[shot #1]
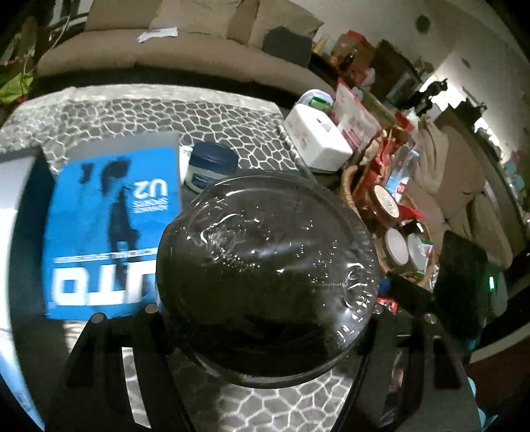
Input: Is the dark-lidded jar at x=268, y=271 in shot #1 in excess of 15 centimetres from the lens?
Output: nope
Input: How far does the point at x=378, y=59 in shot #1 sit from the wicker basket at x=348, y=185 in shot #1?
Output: 236 centimetres
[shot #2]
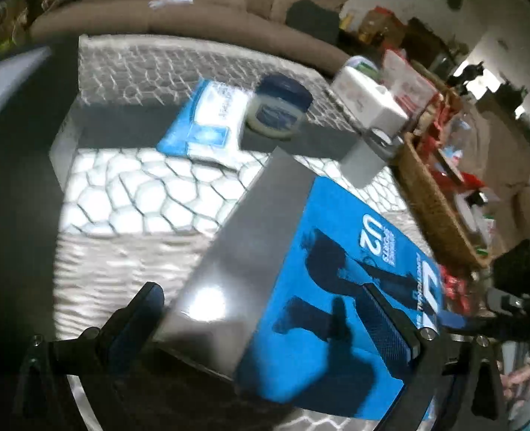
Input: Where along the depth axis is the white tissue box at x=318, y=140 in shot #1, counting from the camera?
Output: 41 centimetres
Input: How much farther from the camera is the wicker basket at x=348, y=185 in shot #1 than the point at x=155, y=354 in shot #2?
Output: 26 centimetres
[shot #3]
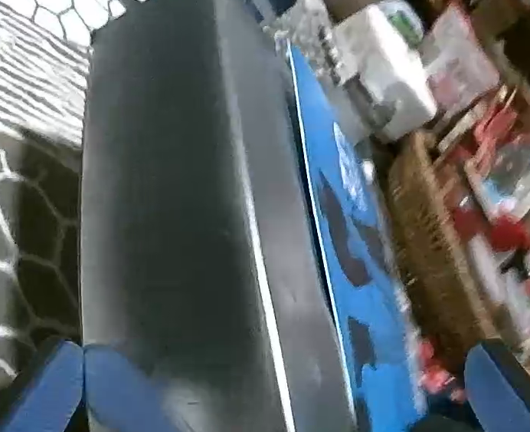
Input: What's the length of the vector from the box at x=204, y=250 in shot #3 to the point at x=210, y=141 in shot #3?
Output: 3 centimetres
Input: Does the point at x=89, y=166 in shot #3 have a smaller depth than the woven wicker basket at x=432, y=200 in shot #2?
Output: yep
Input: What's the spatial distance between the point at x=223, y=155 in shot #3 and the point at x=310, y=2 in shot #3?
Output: 69 centimetres
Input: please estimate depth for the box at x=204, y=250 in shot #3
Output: 12 centimetres
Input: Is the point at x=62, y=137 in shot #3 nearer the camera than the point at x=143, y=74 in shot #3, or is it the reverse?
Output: the point at x=143, y=74 in shot #3
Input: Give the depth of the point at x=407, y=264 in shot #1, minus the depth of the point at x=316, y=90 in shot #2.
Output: -15 centimetres
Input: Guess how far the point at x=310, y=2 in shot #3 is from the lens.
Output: 72 centimetres
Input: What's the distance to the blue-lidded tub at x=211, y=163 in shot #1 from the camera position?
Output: 26 centimetres
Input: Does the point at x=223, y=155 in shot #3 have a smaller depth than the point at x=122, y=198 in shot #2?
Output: yep
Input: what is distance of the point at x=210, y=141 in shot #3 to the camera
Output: 13 centimetres
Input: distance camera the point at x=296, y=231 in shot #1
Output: 8 centimetres
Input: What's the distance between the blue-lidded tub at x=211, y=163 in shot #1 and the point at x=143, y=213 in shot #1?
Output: 12 centimetres
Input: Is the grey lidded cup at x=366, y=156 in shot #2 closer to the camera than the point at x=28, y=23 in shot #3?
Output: nope
